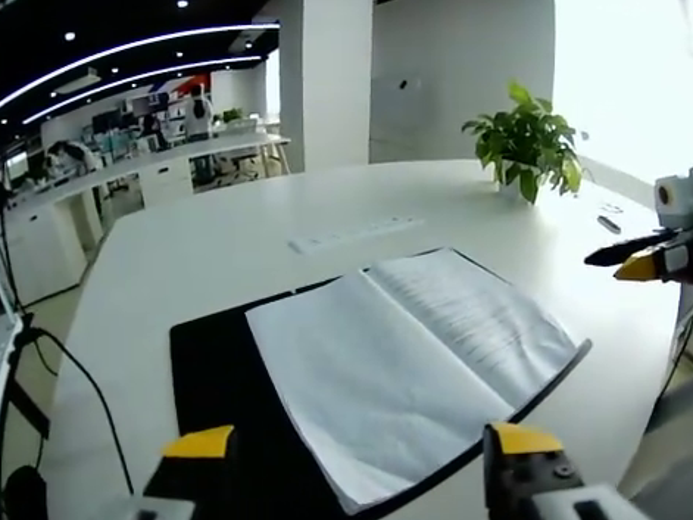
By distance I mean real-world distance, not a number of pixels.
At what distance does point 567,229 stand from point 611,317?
41.1 cm

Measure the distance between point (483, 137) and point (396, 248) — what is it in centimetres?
59.5

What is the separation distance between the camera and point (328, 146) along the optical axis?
2909 millimetres

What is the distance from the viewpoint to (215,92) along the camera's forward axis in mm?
5667

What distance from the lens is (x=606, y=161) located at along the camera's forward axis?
1.62 m

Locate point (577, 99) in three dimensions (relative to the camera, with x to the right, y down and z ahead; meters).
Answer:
(1.753, -1.313, 1.673)

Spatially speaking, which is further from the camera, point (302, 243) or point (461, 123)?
point (461, 123)

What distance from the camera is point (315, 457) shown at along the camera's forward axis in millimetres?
223

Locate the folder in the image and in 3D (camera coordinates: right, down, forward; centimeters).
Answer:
(233, 407), at (-11.5, 14.3, 26.9)

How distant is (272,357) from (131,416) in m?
0.18

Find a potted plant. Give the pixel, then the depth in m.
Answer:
[524, 149], 0.748 m

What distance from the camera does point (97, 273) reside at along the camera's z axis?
0.52 m

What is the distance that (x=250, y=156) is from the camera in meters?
3.92

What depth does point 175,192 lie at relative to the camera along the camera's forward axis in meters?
2.05

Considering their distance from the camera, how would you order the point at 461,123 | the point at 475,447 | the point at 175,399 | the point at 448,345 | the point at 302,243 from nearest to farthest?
the point at 475,447 → the point at 175,399 → the point at 448,345 → the point at 302,243 → the point at 461,123

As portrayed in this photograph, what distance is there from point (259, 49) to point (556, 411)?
7.54 m

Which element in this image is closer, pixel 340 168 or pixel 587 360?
pixel 587 360

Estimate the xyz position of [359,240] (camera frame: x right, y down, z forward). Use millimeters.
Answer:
(25, -37, 592)

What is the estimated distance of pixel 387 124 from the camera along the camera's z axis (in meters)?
3.40
